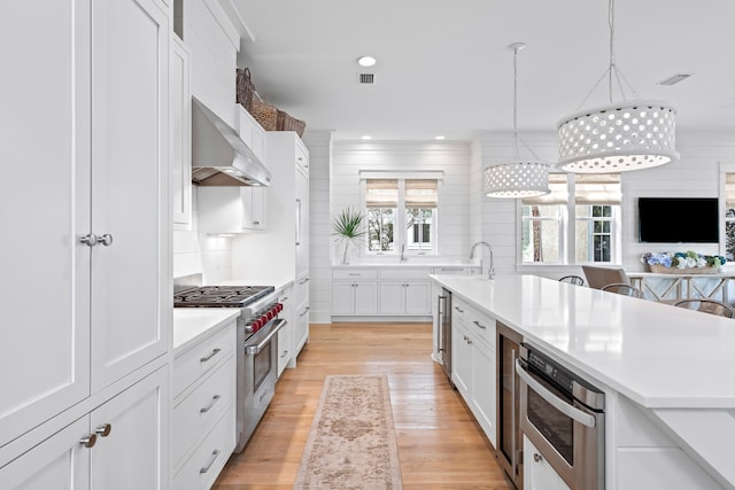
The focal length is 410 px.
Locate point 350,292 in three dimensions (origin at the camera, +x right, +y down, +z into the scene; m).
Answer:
(-0.25, 0.70, 6.11)

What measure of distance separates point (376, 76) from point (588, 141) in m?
2.76

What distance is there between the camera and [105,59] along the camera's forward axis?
101cm

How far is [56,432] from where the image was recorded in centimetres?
85

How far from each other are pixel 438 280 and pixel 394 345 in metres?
1.38

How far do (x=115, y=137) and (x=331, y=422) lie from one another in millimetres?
2296

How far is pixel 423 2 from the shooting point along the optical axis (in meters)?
2.79

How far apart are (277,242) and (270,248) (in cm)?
9

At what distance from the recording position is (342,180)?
6.61 m

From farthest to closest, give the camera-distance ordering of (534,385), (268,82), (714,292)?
(714,292)
(268,82)
(534,385)

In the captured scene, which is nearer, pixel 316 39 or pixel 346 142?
pixel 316 39

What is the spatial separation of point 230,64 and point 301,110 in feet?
6.83

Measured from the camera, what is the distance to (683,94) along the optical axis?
462cm

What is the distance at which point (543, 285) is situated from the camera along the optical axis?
3.38m

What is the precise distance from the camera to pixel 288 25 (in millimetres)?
3113

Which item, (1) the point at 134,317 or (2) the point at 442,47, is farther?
(2) the point at 442,47

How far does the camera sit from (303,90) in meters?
4.40

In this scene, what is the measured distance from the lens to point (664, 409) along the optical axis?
99 centimetres

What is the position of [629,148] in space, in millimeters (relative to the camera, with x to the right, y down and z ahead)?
(1040, -382, 1625)

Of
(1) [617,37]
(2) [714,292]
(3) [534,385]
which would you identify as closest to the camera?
(3) [534,385]

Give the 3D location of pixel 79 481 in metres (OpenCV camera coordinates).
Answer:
(-0.65, 0.54, 0.93)

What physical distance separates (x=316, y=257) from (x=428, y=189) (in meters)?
2.15

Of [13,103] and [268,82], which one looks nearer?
[13,103]
